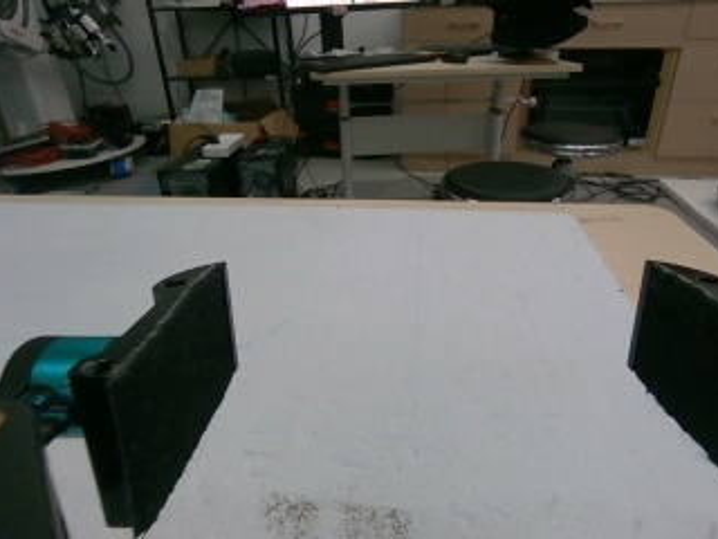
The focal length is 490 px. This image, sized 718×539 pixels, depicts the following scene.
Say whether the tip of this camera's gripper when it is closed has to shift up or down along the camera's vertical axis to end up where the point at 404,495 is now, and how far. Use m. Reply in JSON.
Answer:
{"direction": "down", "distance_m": 0.076}

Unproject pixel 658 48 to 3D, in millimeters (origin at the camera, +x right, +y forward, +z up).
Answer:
(1487, 2337, 1098)

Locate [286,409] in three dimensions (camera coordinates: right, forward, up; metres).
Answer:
(-0.032, 0.216, -0.062)

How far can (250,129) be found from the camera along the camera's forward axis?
252.1 centimetres

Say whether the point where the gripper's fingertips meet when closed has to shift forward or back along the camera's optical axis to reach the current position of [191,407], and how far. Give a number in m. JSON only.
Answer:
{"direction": "back", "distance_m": 0.029}

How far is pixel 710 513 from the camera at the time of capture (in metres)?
0.16

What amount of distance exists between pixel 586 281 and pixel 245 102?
2.91 meters

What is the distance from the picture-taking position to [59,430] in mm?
65

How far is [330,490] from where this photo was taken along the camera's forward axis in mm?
179

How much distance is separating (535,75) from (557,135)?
24.9 cm

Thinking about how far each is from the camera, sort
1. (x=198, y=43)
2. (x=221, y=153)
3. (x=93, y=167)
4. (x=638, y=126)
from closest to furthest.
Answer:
(x=221, y=153) → (x=638, y=126) → (x=93, y=167) → (x=198, y=43)

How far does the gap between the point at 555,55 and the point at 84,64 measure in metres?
2.91

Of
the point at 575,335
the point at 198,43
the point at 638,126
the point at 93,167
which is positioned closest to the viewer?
the point at 575,335

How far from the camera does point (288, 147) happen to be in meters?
1.98

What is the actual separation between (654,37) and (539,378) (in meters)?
2.77

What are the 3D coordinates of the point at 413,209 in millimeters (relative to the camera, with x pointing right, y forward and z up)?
(47, 416, 51)

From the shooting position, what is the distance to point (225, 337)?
9.8 cm

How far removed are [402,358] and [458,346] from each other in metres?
0.03

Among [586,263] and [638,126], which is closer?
[586,263]

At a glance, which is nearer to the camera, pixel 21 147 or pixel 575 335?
pixel 575 335

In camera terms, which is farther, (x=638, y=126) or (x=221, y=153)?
(x=638, y=126)

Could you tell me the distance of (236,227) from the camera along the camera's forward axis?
391 mm

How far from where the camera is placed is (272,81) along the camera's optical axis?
3.10 meters

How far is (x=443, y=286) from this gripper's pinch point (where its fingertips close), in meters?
0.20

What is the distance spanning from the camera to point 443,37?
242.9 centimetres

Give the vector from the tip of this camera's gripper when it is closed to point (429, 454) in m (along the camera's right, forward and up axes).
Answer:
(0.014, 0.079, -0.067)

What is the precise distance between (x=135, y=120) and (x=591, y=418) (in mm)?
3630
